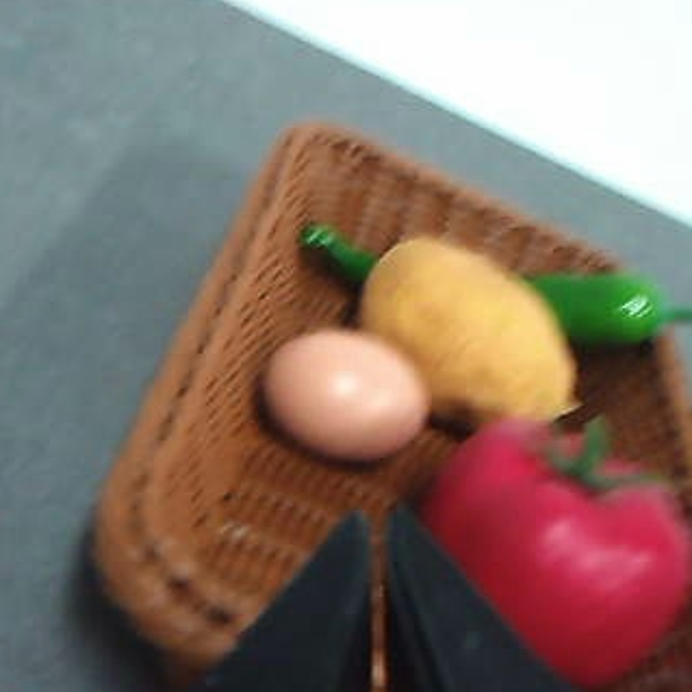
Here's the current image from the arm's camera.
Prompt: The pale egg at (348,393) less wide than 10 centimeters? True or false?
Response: true

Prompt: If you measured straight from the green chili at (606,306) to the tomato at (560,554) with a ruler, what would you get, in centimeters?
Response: 17.3 centimeters

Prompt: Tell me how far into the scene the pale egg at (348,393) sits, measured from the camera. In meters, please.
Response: 0.328 meters

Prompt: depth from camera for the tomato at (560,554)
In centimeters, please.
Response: 27.0 centimeters

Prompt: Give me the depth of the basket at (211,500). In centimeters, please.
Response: 30.0 centimeters

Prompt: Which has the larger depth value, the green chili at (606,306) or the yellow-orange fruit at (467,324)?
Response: the green chili

